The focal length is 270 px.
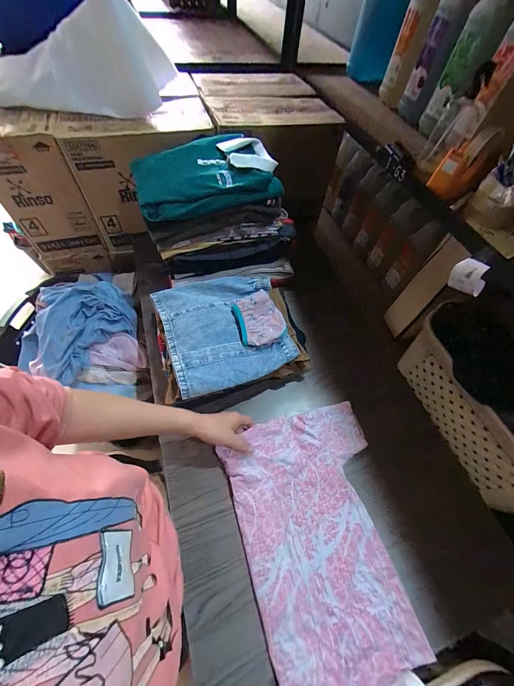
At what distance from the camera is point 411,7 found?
79.1 cm

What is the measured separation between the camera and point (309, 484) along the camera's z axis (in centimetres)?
54.4

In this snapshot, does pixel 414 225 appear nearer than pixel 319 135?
No

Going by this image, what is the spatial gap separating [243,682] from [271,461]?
30.2 cm

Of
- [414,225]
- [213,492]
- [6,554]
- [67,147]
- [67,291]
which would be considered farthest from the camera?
[414,225]

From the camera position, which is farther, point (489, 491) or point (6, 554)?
point (489, 491)

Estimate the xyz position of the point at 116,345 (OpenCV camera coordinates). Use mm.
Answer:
(-403, 6, 782)

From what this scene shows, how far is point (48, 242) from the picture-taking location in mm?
871

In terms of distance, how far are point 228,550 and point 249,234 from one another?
0.68 metres

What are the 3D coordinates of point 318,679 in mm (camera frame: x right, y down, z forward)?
(88, 485, 393)

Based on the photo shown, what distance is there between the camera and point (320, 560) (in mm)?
480

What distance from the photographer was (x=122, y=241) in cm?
92.4

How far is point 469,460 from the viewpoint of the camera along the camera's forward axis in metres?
0.73

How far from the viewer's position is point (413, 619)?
443 millimetres

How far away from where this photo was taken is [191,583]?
0.45m

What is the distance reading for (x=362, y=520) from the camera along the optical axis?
51.2cm

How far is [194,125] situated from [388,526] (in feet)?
3.58

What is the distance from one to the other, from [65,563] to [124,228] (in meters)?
0.92

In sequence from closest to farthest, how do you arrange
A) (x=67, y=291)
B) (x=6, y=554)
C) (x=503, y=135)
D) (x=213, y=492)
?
1. (x=6, y=554)
2. (x=213, y=492)
3. (x=503, y=135)
4. (x=67, y=291)

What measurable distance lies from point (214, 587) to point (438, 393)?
27.99 inches

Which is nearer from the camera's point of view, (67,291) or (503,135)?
(503,135)

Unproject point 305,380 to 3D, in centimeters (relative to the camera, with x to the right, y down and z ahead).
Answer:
(12.0, 9.2, 67.0)

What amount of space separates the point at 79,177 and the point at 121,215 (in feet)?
0.45
